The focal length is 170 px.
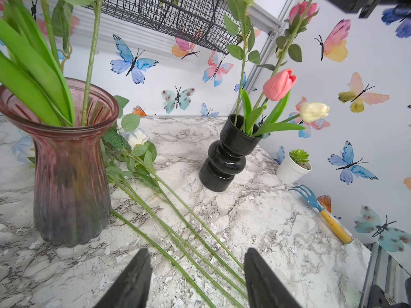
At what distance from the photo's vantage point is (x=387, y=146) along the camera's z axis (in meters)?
0.58

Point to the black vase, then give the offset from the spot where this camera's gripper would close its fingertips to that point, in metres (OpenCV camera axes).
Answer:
(228, 154), offset (0.061, -0.050, 0.327)

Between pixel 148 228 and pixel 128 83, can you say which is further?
pixel 128 83

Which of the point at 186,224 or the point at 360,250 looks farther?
the point at 360,250

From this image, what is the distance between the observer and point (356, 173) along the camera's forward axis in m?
0.65

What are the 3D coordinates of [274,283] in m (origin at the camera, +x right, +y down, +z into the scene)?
(0.027, 0.048, 0.070)

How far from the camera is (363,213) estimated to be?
2.106 ft

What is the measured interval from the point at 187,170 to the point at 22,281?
0.36m

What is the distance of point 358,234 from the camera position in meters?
0.66

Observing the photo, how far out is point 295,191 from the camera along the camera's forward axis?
650 millimetres

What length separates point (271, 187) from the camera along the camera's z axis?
0.60 m

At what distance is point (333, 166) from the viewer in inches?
27.15

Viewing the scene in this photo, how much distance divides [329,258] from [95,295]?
0.55 meters

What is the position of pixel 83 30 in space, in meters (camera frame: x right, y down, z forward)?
(-0.287, -0.272, 0.391)

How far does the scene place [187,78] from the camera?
25.33 inches

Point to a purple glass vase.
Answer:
(70, 171)

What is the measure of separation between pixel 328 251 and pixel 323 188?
28.8 cm

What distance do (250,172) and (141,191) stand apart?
38.6cm

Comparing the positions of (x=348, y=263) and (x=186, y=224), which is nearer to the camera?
(x=186, y=224)
